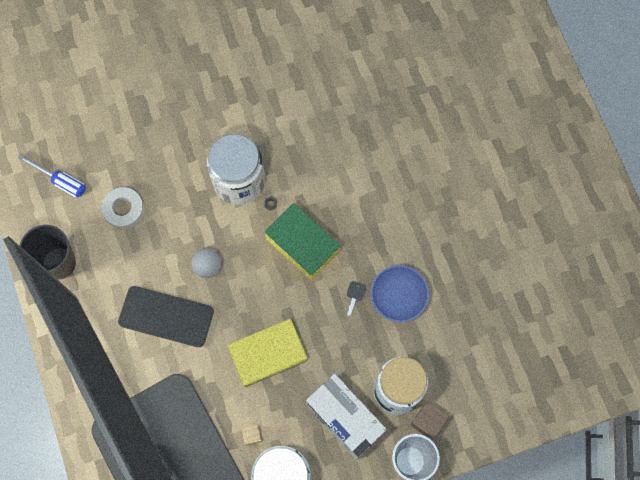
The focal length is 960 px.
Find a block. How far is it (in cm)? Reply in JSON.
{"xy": [429, 421], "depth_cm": 144.1}
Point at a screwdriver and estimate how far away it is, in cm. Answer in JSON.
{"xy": [59, 178], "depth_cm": 156.1}
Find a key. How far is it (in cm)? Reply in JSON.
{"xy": [355, 293], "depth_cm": 153.2}
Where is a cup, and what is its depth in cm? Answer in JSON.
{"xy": [415, 457], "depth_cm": 146.1}
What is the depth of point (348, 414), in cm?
141.2
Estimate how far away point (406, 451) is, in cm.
146.4
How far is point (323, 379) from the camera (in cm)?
149.8
